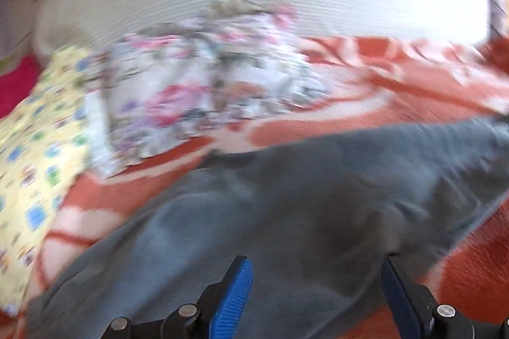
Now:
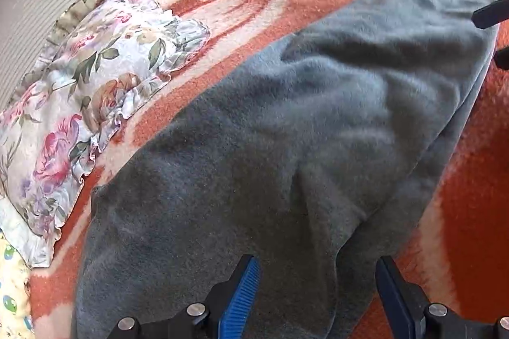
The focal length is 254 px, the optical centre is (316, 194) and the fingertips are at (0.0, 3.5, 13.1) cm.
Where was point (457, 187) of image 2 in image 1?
[459, 261]
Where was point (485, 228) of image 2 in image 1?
[469, 291]
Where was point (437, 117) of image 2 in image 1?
[461, 215]
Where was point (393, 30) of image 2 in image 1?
[456, 151]
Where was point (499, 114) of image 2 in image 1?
[501, 227]
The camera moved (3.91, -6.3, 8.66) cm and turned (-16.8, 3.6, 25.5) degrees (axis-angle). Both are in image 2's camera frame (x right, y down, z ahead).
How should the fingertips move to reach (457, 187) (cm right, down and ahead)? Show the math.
Same point in image 1: (459, 261)
Lens distortion: significant, but it mostly cancels in the depth
Without the rotation = (459, 261) rotated by (16.8, -3.6, -25.5) degrees = (438, 124)
Shift in y = 124 - 187 = -63 px
Pixels from centre = 124 - 194 = -70 px
Depth = (focal length × move down - pixels from centre × move ahead) / shift = (254 × (-6.3) - (-70) × 8.66) / (-63) = (-1600.2 - (-606.2)) / (-63) = -994 / (-63) = 15.8 cm
Right of the camera ≈ 9.8 cm
Down from the camera ≈ -0.5 cm
Offset = (right, down, depth) - fingertips = (9.8, -0.5, 15.8) - (0.0, 3.5, 13.1) = (9.8, -4.0, 2.7) cm
Between the fingers? no
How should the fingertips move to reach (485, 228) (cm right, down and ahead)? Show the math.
Same point in image 1: (469, 291)
Lens distortion: significant, but it mostly cancels in the depth
Without the rotation = (469, 291) rotated by (16.8, -3.6, -25.5) degrees = (454, 147)
Shift in y = 147 - 228 = -81 px
Pixels from centre = 147 - 194 = -47 px
Depth = (focal length × move down - pixels from centre × move ahead) / shift = (254 × (-6.3) - (-47) × 8.66) / (-81) = (-1600.2 - (-407.02)) / (-81) = -1193.18 / (-81) = 14.7 cm
Right of the camera ≈ 11.7 cm
Down from the camera ≈ 2.3 cm
Offset = (right, down, depth) - fingertips = (11.7, 2.3, 14.7) - (0.0, 3.5, 13.1) = (11.7, -1.2, 1.6) cm
Between the fingers? no
